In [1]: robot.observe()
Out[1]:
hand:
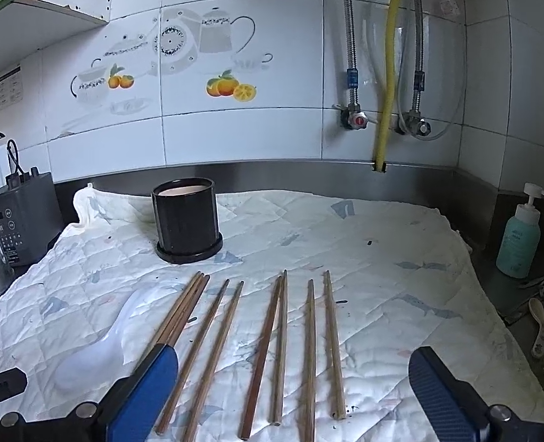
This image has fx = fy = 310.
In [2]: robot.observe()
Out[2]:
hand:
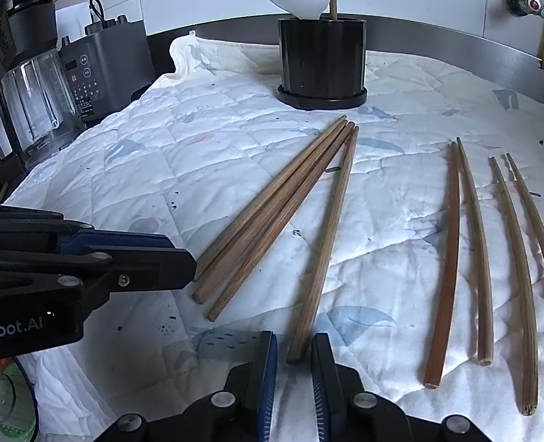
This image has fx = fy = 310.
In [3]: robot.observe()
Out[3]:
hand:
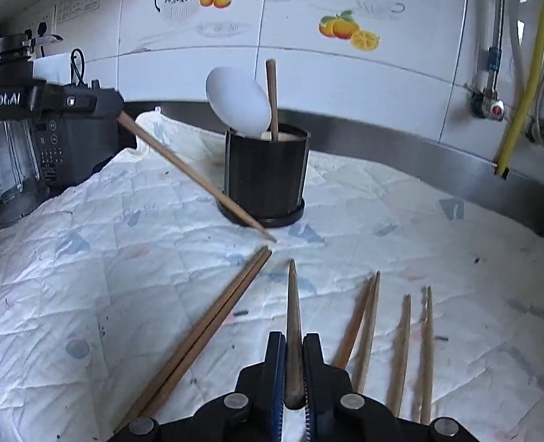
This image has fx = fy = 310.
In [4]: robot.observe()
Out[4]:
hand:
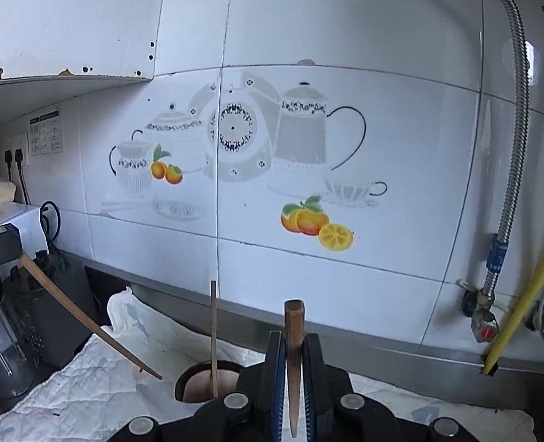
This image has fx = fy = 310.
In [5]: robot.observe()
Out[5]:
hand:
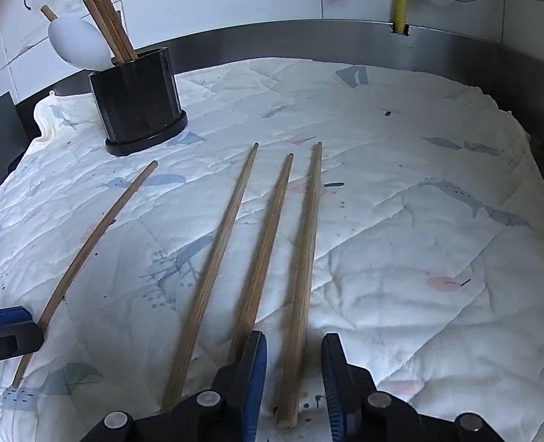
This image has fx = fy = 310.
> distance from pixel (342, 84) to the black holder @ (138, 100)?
About 28.0 centimeters.
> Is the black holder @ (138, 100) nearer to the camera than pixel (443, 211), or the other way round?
Pixel (443, 211).
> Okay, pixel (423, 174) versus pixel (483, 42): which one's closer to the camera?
Pixel (423, 174).
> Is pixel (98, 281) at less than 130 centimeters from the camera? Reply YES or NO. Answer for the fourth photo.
YES.
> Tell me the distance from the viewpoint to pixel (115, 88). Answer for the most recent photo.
About 29.2 centimeters.
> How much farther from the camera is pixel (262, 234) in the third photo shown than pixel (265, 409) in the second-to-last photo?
29.2 centimeters.
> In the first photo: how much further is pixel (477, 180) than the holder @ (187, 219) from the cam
About 8.0 centimeters.
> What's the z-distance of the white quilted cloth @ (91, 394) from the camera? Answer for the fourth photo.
About 38.2 centimeters.
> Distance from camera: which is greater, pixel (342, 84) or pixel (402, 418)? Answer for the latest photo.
Pixel (342, 84).
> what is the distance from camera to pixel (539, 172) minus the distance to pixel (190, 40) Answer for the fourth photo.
About -11.6 centimeters.
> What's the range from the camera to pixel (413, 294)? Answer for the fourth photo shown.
About 38.0 centimeters.
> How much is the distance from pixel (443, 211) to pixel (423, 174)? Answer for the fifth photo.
About 5.0 centimeters.
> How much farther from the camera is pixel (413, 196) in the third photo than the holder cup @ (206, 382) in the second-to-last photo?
10.5 centimeters.
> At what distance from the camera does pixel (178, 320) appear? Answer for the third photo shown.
About 23.6 centimeters.
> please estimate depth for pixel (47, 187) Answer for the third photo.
About 45.8 centimeters.
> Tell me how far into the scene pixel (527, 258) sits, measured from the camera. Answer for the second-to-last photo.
About 30.3 centimeters.
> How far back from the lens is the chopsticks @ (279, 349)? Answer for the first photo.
About 29.0 centimeters.
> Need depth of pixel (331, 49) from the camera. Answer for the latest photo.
About 42.3 centimeters.
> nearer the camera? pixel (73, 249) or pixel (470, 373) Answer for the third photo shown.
Pixel (470, 373).
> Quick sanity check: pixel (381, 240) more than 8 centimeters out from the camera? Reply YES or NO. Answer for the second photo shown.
YES.
